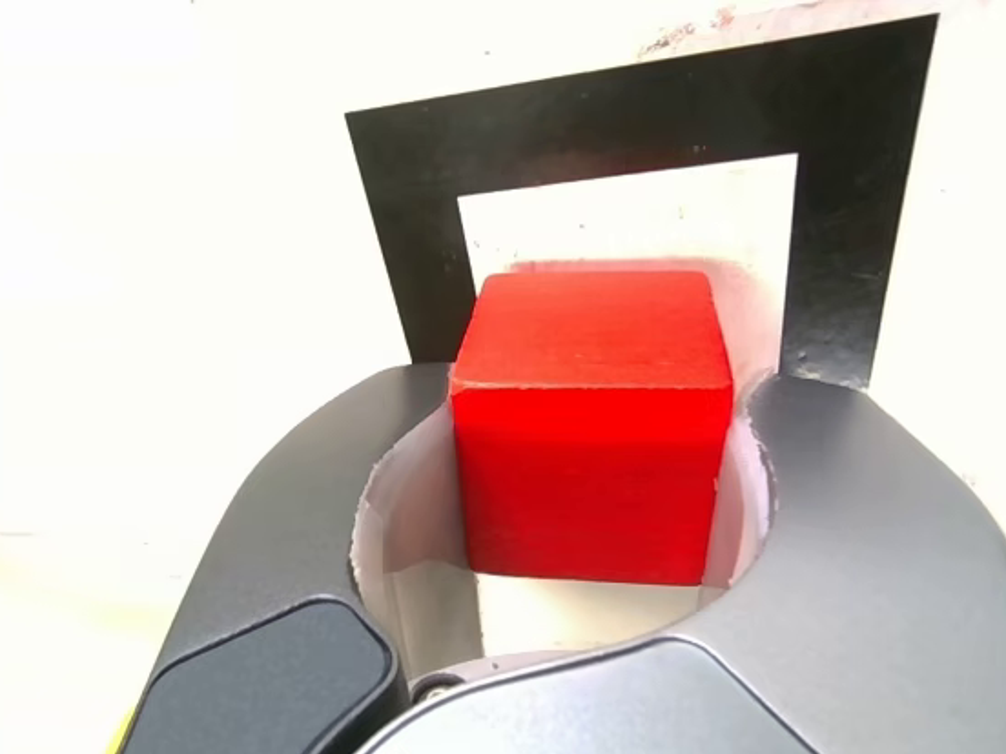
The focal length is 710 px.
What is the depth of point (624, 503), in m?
0.108
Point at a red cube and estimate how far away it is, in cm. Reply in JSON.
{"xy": [593, 383], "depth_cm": 10.0}
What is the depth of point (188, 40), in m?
0.128
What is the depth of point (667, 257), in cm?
13.8
